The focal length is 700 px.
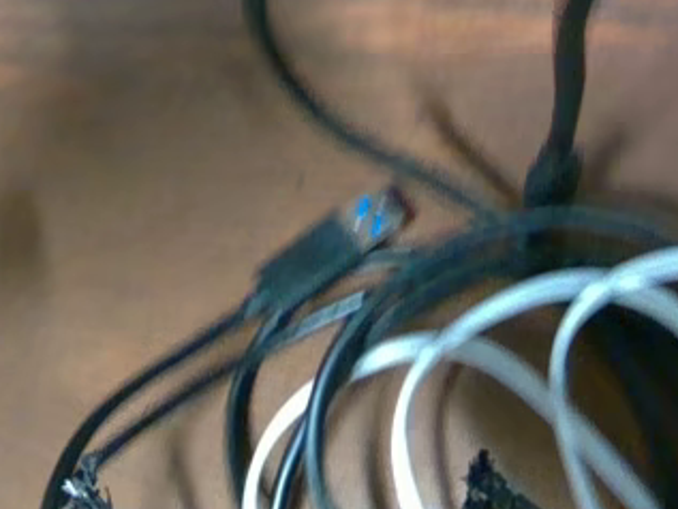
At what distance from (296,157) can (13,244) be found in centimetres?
12.0

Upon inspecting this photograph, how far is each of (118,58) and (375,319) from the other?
14.8 centimetres

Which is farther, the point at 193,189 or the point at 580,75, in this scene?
the point at 193,189

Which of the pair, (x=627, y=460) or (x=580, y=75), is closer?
(x=627, y=460)

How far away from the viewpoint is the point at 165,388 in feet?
0.658

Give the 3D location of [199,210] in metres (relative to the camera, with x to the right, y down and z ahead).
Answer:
(-0.044, -0.014, 0.215)

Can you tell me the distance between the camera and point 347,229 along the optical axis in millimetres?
190

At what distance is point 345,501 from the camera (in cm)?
16.8

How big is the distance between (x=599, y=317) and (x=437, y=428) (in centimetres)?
4.4

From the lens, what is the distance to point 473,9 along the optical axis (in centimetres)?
19.4

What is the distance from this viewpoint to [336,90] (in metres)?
0.205

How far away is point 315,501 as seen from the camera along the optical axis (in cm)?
16.7

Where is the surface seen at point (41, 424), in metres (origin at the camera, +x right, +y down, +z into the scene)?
(-0.098, 0.056, 0.218)

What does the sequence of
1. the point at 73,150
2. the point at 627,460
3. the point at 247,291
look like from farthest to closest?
the point at 73,150 → the point at 247,291 → the point at 627,460

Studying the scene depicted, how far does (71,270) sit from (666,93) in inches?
7.21

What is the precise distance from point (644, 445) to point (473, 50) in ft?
0.349

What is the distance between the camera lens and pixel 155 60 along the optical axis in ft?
0.800

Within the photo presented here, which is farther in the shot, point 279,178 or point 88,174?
point 88,174

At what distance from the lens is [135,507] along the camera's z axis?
0.193m

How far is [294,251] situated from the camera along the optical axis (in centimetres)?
19.5

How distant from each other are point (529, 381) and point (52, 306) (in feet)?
0.523

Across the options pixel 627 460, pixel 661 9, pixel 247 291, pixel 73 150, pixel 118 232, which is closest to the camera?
pixel 627 460

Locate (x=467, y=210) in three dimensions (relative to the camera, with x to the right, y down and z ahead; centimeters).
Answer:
(3.1, -1.1, 17.8)
